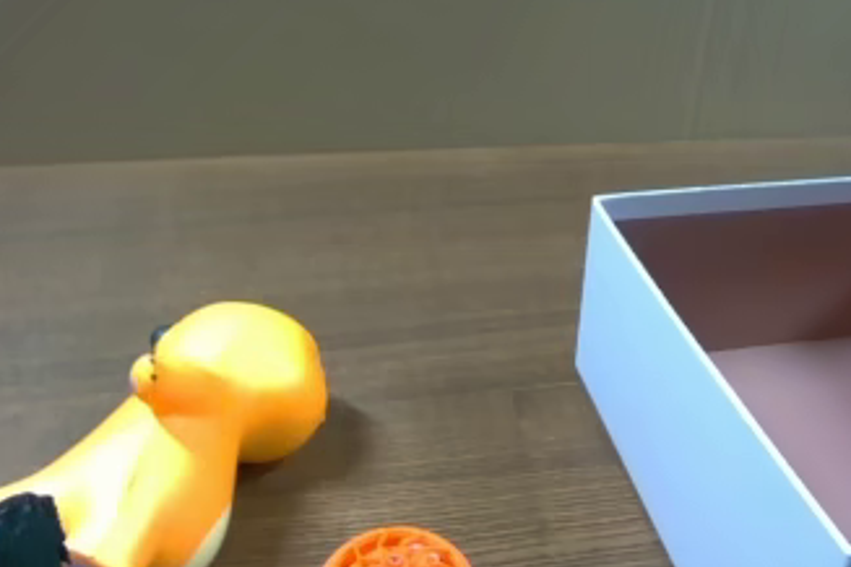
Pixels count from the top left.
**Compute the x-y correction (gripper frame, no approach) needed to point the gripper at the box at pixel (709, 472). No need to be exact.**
Right by 7 cm, then down by 11 cm.

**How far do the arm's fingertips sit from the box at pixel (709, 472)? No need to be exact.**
About 19 cm.

